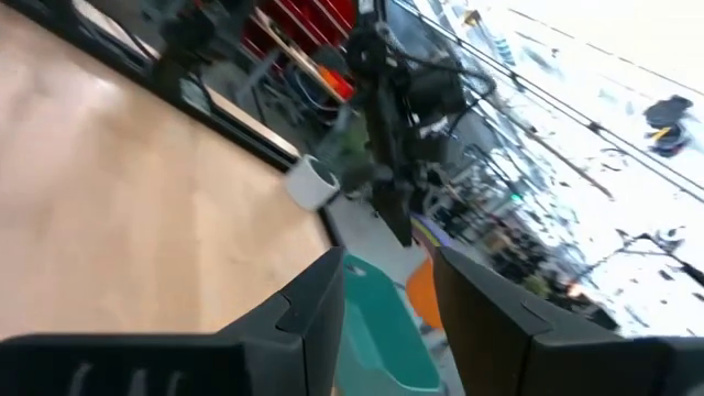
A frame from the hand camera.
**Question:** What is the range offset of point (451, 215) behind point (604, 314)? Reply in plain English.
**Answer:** Roughly 3.8ft.

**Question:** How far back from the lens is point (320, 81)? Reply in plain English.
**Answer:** The depth is 10.4ft.

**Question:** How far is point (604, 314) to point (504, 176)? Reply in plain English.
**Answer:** ~6.5ft

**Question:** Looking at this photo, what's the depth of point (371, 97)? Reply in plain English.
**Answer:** About 1.5ft.

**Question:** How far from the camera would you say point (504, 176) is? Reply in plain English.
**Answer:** Roughly 15.8ft.

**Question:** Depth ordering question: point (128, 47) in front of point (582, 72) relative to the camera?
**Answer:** Yes.

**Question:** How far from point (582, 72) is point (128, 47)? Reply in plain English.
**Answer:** The distance is about 15.8ft.

